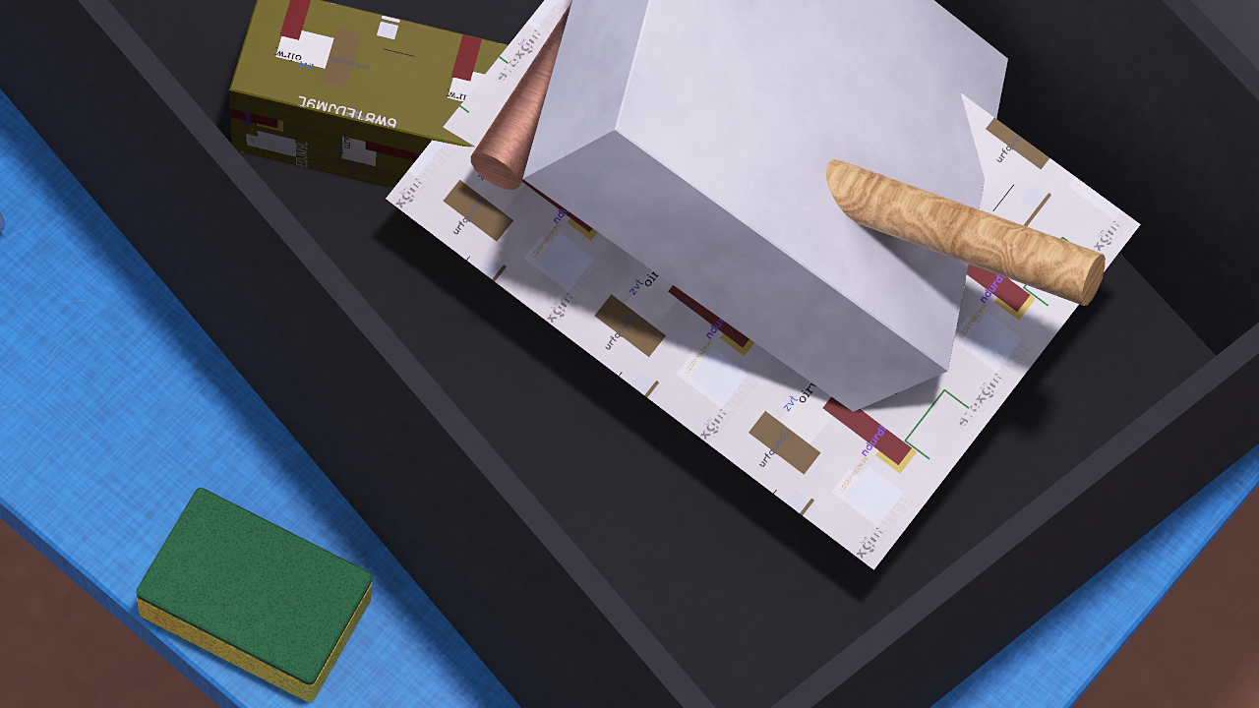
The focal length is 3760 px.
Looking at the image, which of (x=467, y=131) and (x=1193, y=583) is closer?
(x=467, y=131)

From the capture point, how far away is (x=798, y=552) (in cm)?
182.7

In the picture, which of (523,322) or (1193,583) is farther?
(1193,583)

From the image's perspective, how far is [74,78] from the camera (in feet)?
5.770

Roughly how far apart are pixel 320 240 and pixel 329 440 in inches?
5.30

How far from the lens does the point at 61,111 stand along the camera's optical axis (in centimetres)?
181.8

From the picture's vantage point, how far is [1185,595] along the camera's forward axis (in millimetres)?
2697

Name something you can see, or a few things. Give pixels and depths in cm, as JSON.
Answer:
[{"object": "sponge", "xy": [255, 594], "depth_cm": 176.4}]

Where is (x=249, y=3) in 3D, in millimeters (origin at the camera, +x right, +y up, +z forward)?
(-194, 179, 1920)

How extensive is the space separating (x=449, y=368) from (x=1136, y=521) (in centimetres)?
34.3

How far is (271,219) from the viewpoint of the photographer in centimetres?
163.6

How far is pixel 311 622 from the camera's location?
1761 millimetres

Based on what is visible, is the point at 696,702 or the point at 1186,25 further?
the point at 1186,25

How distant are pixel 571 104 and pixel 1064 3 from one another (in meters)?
0.260

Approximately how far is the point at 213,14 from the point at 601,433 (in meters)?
0.299

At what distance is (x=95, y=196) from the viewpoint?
186.5 cm

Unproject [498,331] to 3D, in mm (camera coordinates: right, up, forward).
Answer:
(-65, 11, 1860)

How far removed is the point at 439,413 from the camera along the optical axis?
1.606m
